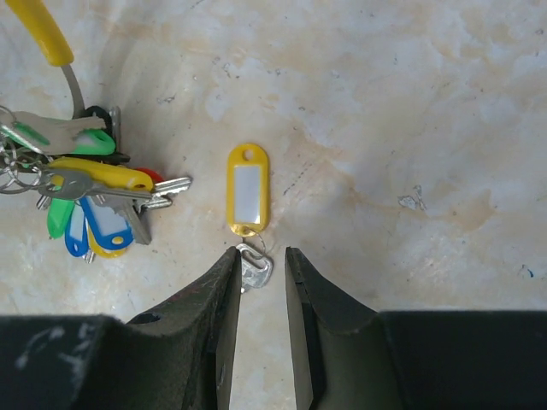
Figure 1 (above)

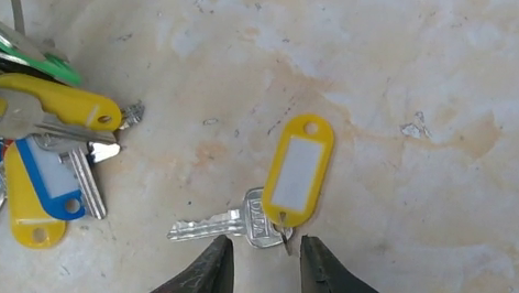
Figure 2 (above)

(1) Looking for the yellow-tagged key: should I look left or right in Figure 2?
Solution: Left
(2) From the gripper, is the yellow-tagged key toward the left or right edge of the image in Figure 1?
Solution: Left
